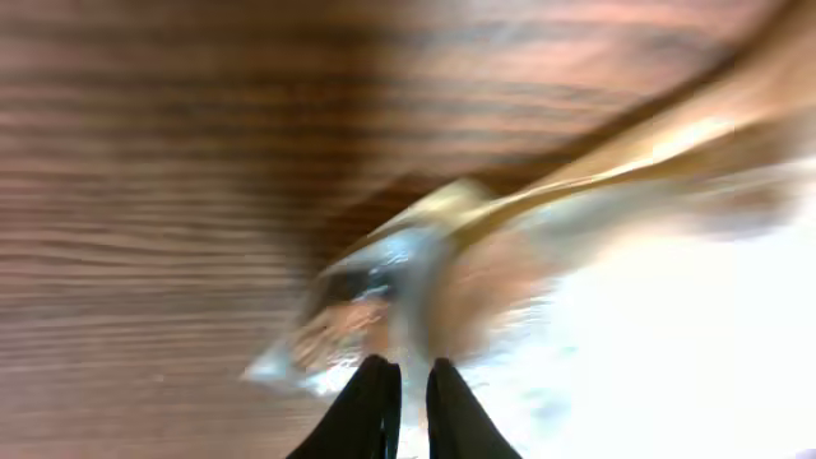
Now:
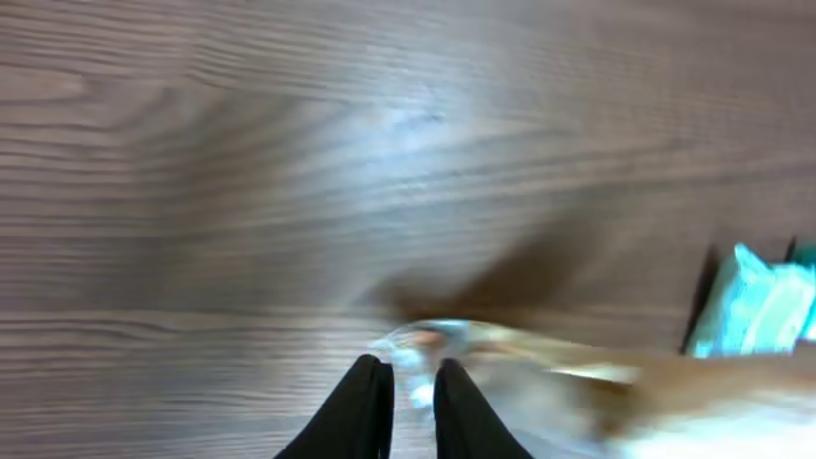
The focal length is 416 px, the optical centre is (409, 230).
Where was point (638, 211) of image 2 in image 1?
out of view
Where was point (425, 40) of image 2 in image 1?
out of view
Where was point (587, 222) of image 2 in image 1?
out of view
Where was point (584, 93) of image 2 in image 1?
out of view
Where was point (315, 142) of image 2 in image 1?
out of view
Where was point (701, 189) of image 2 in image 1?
out of view
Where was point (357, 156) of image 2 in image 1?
out of view
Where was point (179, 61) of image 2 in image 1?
out of view
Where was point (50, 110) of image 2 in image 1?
out of view
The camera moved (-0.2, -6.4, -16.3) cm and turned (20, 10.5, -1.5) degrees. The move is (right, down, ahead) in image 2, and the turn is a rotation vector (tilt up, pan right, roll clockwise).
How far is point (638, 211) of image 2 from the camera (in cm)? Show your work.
In image 1: out of view, so can't triangulate
Depth by eye: about 28.7 cm
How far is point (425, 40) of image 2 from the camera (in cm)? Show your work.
In image 1: out of view, so can't triangulate
Depth by eye: about 23.7 cm
